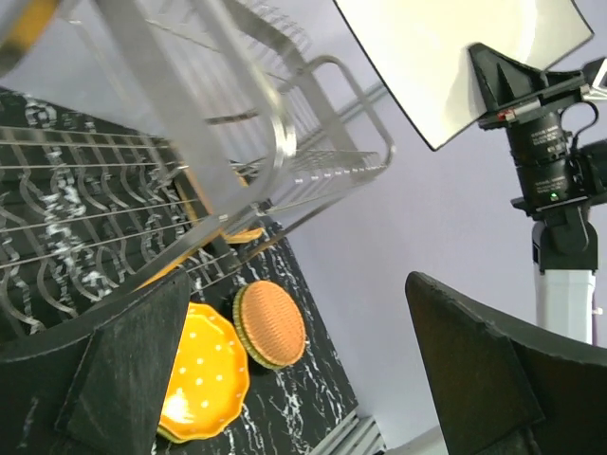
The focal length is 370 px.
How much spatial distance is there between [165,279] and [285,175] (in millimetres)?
101

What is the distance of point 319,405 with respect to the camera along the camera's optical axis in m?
0.79

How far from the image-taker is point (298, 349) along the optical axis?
767mm

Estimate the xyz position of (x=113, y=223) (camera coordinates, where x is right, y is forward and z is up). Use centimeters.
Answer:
(-30.8, 59.1, 1.2)

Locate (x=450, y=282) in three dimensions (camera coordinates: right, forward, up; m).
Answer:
(0.339, 0.860, -0.119)

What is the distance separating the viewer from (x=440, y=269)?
87.1 centimetres

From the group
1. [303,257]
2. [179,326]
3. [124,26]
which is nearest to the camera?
[179,326]

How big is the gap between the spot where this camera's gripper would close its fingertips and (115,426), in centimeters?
8.0

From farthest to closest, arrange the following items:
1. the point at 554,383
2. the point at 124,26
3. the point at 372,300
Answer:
the point at 372,300, the point at 124,26, the point at 554,383

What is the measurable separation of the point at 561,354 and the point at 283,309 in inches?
29.74

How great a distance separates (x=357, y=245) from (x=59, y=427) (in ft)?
3.02

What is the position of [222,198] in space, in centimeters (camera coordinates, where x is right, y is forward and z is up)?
(-4.9, 22.2, 1.9)

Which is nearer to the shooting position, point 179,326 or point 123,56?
point 179,326

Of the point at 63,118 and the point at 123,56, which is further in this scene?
the point at 63,118

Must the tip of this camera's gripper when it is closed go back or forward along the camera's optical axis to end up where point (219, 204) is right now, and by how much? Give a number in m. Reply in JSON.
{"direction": "forward", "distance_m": 0.074}

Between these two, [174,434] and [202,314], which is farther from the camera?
[202,314]

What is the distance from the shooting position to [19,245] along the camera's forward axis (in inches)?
18.13

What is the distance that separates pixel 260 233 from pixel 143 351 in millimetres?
753

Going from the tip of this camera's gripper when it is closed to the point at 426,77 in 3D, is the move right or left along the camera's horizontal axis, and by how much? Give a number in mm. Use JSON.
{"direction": "right", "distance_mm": 142}

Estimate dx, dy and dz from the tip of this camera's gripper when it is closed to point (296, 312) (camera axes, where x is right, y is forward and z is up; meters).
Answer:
(-0.017, 0.675, -0.162)

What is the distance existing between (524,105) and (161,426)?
580 millimetres

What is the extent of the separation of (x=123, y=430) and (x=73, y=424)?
2.4cm

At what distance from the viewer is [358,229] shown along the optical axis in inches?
38.21

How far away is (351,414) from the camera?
867mm

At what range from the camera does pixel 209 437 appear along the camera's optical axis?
1.643 ft

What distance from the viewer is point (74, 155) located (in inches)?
23.30

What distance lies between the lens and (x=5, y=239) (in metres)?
0.45
